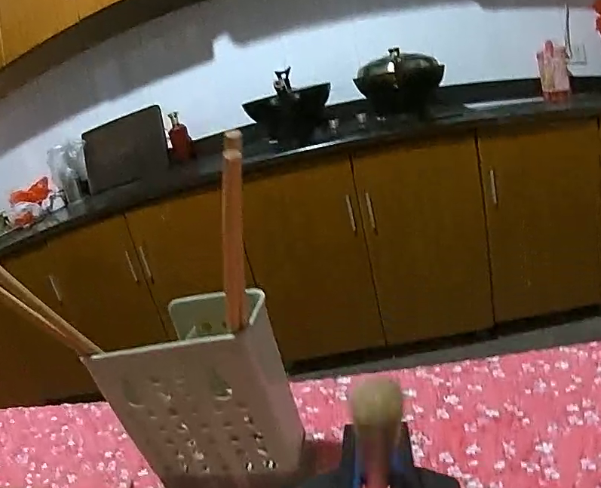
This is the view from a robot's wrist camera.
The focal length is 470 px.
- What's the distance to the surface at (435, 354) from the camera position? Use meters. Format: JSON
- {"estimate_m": 1.480}
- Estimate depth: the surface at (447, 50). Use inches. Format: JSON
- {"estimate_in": 67.4}
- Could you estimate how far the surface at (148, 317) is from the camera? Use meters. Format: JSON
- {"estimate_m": 1.582}
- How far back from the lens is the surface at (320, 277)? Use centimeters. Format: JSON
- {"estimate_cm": 147.3}
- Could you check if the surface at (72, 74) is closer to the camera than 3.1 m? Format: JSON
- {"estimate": true}
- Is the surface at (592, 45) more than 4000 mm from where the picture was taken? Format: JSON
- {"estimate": false}
